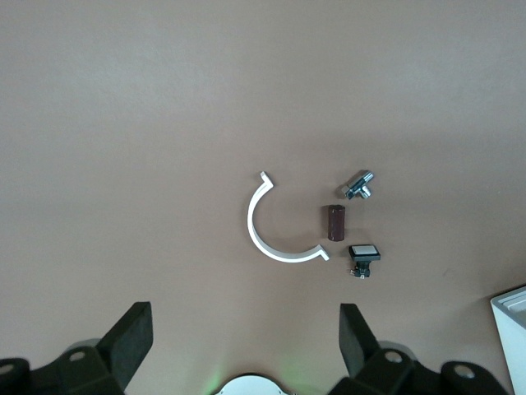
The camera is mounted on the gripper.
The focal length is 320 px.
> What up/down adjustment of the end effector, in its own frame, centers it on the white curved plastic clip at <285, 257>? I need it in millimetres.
Down: 79 mm
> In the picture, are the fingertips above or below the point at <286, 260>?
Below
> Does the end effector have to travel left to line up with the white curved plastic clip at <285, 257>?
No
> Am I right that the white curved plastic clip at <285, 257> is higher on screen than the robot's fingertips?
Yes
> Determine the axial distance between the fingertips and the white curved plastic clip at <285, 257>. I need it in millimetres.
Approx. 423 mm
